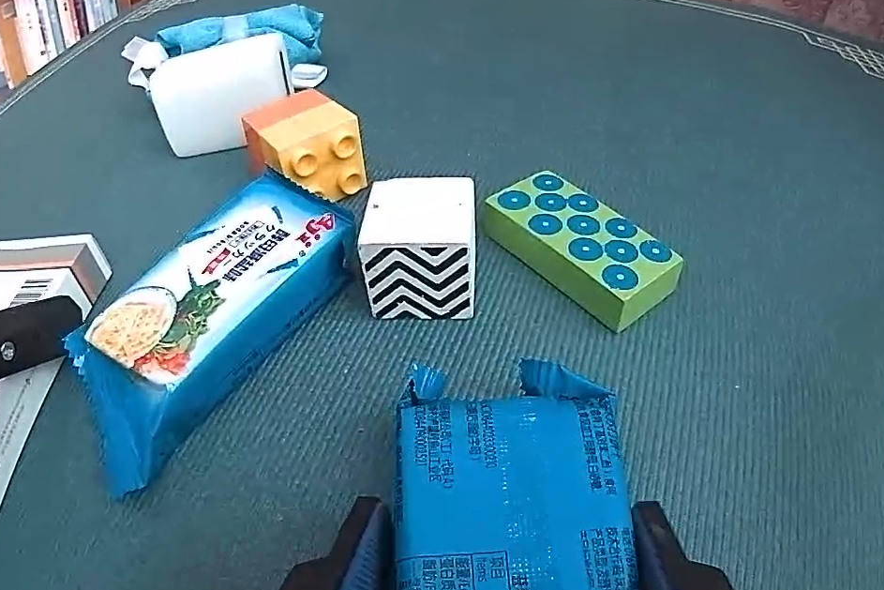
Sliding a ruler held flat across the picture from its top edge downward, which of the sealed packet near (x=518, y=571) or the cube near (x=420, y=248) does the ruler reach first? the cube
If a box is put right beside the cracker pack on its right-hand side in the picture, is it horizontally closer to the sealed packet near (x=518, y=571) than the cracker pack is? yes
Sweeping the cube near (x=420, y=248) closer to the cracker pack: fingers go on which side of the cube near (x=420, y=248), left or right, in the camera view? right
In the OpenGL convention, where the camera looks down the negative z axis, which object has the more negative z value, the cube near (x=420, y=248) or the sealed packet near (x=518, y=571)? the cube
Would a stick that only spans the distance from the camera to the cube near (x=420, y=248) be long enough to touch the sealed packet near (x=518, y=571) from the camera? yes
